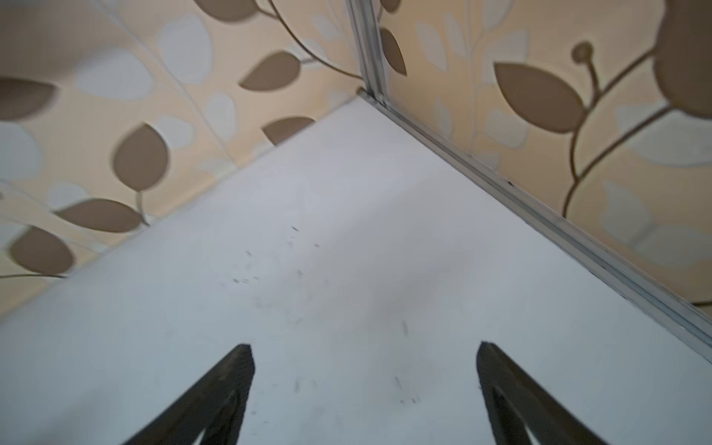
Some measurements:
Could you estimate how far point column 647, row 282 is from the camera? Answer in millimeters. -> 238 millimeters.
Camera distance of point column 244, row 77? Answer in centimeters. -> 42.0 centimeters.
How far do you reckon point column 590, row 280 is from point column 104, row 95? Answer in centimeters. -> 62.1 centimeters.
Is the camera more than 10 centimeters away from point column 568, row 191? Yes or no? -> Yes.
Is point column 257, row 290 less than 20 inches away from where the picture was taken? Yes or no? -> Yes.
